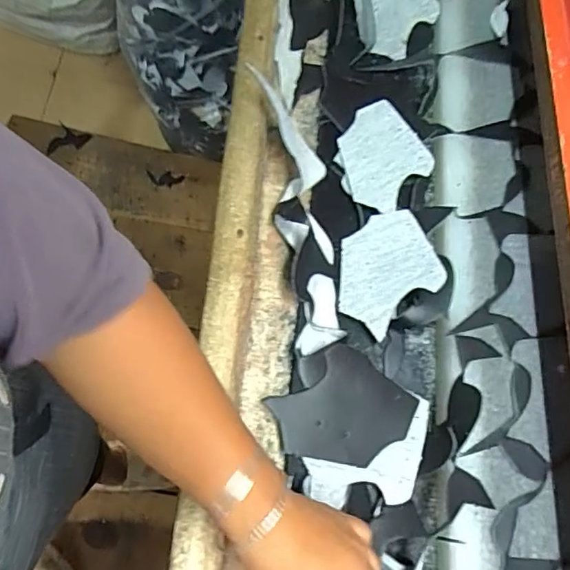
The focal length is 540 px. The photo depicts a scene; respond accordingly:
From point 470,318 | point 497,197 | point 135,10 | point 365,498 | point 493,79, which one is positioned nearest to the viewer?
point 365,498

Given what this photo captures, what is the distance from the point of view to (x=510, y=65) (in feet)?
2.08

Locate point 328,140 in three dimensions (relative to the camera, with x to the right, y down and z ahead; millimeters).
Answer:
(47, -156, 585)

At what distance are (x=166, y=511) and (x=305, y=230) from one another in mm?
966

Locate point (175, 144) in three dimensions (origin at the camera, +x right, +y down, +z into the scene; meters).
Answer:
(-0.305, -0.392, 1.521)

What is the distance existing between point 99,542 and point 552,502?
3.392ft

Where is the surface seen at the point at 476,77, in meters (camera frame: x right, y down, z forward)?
(0.222, -0.241, 0.632)

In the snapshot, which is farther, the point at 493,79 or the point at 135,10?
the point at 135,10

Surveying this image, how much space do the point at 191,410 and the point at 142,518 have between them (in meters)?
1.01

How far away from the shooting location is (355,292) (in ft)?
1.74

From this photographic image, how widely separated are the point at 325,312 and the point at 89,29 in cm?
143.6

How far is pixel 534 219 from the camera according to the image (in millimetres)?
569

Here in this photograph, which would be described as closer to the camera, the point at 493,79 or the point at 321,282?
the point at 321,282

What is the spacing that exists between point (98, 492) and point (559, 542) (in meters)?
1.04

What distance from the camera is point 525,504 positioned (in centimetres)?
46.4

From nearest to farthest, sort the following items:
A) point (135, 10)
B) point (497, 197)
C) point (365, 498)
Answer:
point (365, 498) < point (497, 197) < point (135, 10)

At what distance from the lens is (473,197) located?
56.9 cm

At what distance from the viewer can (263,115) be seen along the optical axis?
539mm

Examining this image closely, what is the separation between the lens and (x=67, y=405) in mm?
605

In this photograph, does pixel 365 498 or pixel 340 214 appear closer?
pixel 365 498

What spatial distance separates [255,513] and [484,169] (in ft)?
1.40

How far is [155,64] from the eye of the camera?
1.28 m

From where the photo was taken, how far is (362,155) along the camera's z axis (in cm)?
59.0
